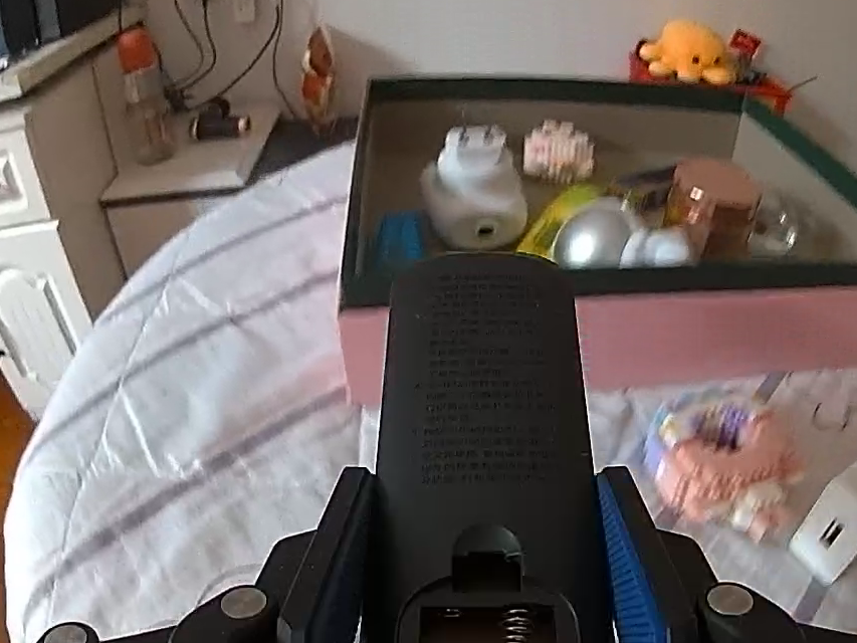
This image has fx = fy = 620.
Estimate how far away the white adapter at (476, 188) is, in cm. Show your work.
True span ≈ 4.9 cm
Endpoints: (425, 203), (519, 176)
Span in the image = √((519 - 425)² + (203 - 176)²) = 98 px
Depth = focal length · true span / span in the image = 620 · 4.9 / 98 = 31.0 cm
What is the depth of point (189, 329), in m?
0.260
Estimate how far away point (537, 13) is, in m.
1.221
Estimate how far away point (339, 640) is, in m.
0.079
